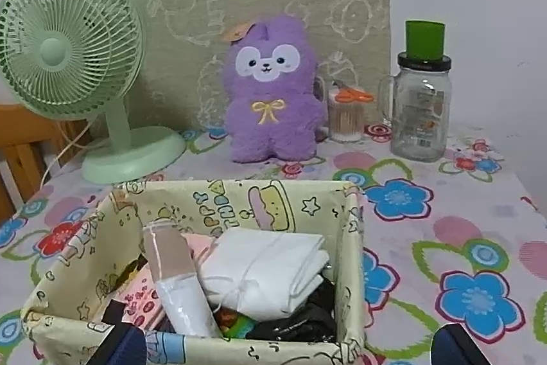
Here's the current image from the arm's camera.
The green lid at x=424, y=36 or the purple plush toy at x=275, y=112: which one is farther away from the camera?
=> The purple plush toy
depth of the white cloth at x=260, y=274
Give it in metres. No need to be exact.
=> 0.23 metres
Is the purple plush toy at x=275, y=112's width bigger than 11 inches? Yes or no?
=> No
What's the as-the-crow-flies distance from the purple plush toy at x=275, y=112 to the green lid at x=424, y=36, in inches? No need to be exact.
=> 9 inches
